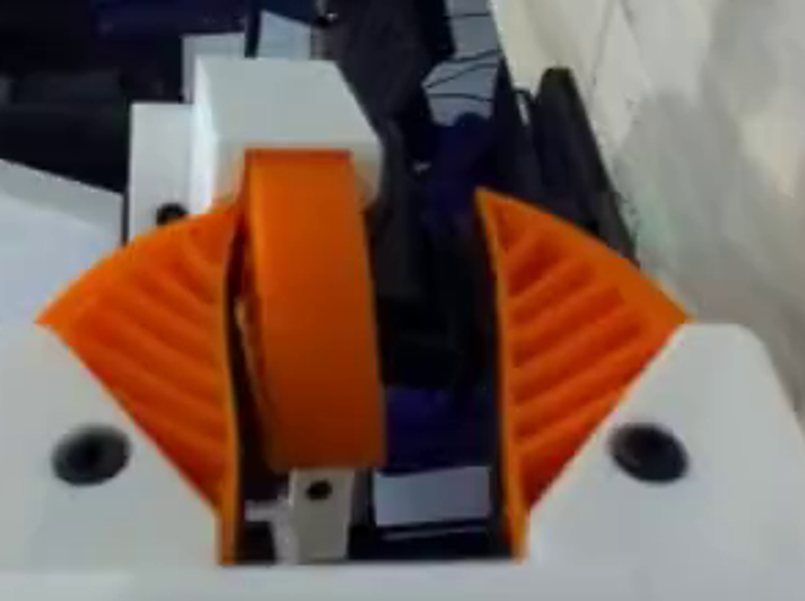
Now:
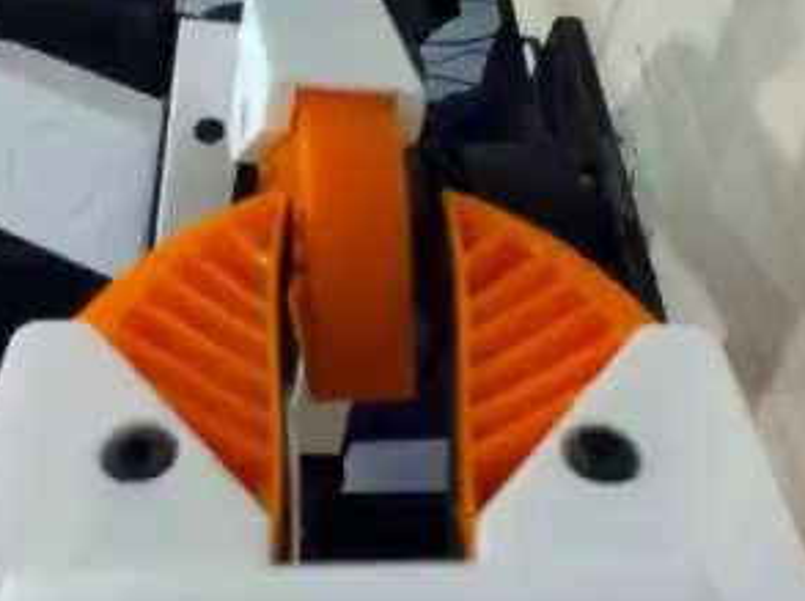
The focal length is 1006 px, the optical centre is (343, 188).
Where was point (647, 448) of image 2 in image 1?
on the gripper
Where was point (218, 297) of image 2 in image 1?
moved
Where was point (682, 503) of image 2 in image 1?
on the gripper
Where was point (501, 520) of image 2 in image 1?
on the gripper
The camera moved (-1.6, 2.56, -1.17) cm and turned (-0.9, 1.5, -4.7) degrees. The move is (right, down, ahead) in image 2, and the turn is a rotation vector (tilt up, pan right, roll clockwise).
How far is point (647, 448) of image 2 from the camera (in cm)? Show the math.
Match in image 1: it moves with the camera, so can't triangulate
Estimated depth ≈ 11.8 cm
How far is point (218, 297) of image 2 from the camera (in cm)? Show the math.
Match in image 1: it moved, so can't triangulate
Estimated depth ≈ 15.0 cm
